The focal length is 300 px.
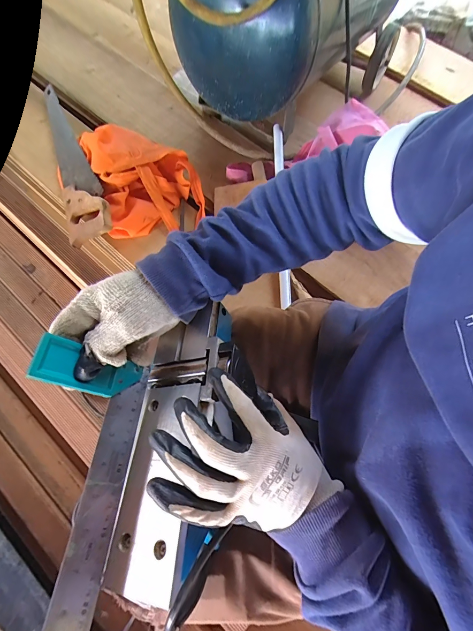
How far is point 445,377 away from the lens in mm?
218

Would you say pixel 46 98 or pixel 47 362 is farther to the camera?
pixel 46 98

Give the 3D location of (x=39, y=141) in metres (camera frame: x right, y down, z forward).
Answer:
(-0.490, -0.433, 0.756)

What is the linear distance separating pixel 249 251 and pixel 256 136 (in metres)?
0.570

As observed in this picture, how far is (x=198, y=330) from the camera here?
34.6 cm

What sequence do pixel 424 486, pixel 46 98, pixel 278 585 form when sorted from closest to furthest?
1. pixel 424 486
2. pixel 278 585
3. pixel 46 98

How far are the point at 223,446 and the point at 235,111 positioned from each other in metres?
0.665

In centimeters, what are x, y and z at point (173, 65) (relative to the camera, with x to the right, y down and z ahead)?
(-19.0, -74.8, 91.0)

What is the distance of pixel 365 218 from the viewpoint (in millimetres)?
296

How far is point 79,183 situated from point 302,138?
1.799ft

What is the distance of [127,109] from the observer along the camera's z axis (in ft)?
2.519

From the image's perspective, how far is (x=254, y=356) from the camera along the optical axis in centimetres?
39.9

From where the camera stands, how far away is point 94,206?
2.032 feet

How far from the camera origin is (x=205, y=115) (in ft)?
2.606

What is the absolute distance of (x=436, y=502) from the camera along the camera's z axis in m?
0.225

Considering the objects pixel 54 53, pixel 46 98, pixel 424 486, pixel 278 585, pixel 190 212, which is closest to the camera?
pixel 424 486

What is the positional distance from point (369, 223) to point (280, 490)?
25.8cm

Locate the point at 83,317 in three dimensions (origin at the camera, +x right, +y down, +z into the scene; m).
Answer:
(-0.145, 0.002, 0.288)

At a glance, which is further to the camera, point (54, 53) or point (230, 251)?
point (54, 53)

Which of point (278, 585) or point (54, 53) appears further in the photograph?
point (54, 53)

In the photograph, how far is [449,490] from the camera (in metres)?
0.218

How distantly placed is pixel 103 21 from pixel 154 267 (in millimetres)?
1226

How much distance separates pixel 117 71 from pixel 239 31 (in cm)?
49.6
